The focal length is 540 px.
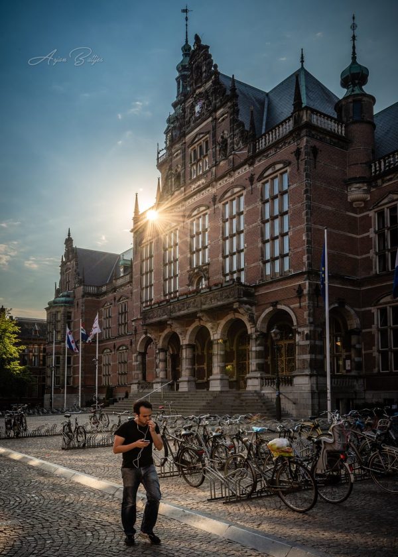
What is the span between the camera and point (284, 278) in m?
26.5

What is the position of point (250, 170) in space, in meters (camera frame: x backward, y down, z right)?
(-29.98, -5.95, 2.84)

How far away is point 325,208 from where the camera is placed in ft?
87.0

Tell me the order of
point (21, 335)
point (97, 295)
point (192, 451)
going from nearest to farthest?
point (192, 451) → point (97, 295) → point (21, 335)

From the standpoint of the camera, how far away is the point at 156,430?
7164 mm

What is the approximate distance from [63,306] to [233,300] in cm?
3583

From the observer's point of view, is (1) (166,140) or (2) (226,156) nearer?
(2) (226,156)

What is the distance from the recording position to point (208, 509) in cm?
834

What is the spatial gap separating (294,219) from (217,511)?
19944 millimetres

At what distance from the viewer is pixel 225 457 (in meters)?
10.7

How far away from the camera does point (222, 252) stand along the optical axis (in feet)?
104

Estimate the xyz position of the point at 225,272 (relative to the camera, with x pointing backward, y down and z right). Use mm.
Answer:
(-31531, -327, 1521)

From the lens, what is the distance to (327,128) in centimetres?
2719

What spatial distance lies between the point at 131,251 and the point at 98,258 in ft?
18.8

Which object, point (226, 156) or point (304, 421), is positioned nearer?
point (304, 421)

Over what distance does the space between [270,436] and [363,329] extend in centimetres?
1121

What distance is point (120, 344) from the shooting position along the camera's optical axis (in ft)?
164

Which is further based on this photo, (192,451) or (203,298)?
(203,298)

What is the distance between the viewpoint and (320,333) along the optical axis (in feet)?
82.3

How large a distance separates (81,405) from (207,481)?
45058mm

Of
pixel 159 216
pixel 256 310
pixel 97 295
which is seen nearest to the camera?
pixel 256 310

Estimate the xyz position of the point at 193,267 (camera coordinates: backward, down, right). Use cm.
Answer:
(-3456, -70, -36)

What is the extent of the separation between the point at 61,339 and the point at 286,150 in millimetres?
39329
